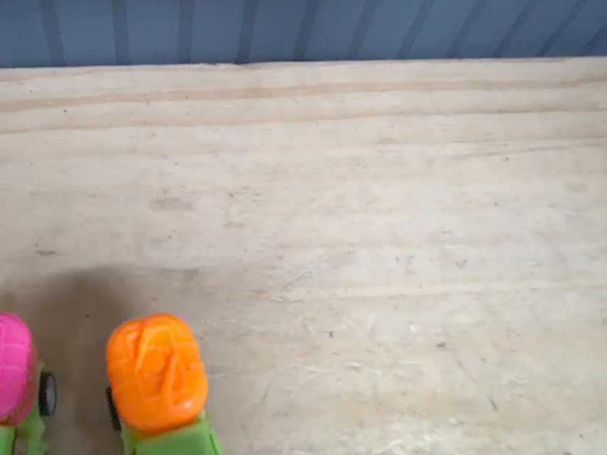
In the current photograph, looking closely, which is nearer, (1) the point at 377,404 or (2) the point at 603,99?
(1) the point at 377,404

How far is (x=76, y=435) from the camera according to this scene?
136mm

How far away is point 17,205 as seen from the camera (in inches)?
6.79

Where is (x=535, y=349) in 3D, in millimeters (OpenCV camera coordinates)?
(77, 42, 195)

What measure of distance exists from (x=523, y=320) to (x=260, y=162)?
111mm

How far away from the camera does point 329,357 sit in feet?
0.568

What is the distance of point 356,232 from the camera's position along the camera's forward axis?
0.204 metres

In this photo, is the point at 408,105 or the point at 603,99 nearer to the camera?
the point at 408,105

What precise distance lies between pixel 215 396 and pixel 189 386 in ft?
0.120

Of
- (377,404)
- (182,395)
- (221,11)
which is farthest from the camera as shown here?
(221,11)

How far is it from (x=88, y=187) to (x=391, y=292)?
0.122 meters

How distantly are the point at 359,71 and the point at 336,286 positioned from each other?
10.9 centimetres

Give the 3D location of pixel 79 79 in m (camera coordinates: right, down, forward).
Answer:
(-0.102, -0.064, 0.214)

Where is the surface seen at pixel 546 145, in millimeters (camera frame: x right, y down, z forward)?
(98, -30, 252)

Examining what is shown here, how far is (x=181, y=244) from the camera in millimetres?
182

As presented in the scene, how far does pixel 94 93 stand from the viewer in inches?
8.29

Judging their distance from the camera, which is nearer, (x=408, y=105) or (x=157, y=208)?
(x=157, y=208)

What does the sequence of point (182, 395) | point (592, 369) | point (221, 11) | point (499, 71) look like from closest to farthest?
point (182, 395) < point (592, 369) < point (499, 71) < point (221, 11)

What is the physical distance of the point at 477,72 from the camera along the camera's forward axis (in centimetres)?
26.9

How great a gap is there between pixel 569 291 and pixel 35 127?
0.716 ft

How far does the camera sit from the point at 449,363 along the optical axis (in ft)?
0.604

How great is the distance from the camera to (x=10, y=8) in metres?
0.353
